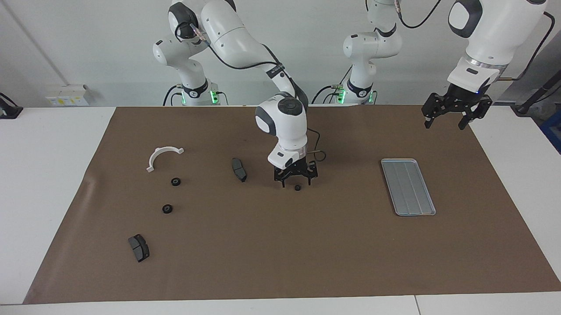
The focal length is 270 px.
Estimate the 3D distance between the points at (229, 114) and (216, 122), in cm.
6.7
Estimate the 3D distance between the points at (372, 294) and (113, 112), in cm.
125.5
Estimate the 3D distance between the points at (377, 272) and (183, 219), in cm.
64.9
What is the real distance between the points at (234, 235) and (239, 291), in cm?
16.8
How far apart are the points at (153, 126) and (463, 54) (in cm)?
111.1
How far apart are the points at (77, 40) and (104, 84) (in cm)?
31.7
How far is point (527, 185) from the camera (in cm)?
102.4
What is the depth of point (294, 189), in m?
0.991
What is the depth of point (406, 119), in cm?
120.4
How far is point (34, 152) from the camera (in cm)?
106.2
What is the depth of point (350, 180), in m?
1.017
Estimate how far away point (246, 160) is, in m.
1.065
